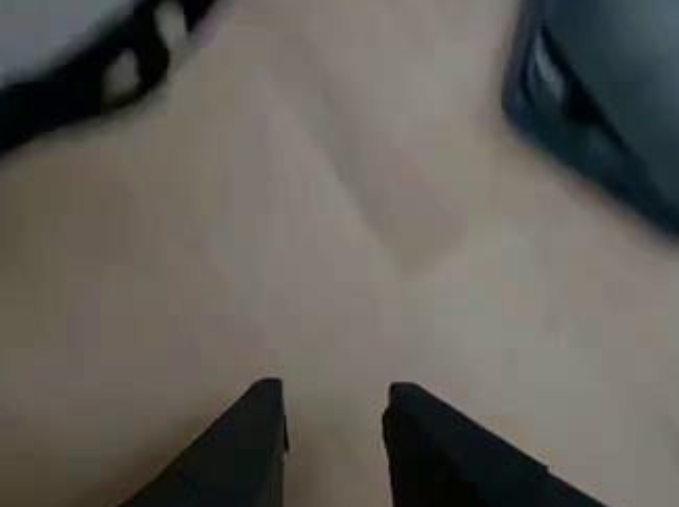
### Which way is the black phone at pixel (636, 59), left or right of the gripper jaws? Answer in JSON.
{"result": "right"}

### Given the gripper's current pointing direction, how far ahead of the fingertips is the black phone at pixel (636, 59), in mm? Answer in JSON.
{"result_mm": 115}

